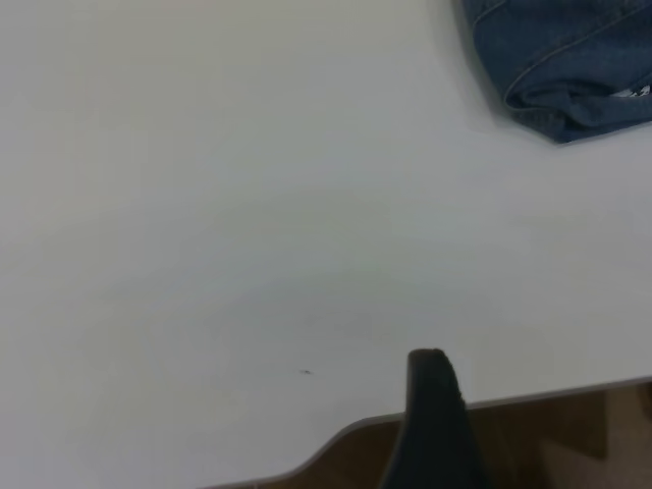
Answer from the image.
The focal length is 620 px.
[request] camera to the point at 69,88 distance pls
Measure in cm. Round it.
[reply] 54 cm.
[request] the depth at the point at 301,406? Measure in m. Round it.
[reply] 0.39 m.
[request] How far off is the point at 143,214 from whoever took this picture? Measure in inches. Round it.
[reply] 18 in.
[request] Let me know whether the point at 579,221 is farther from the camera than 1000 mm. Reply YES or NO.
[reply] NO.
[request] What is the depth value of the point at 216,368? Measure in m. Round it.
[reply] 0.40 m.
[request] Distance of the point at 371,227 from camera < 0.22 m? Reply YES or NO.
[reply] NO.
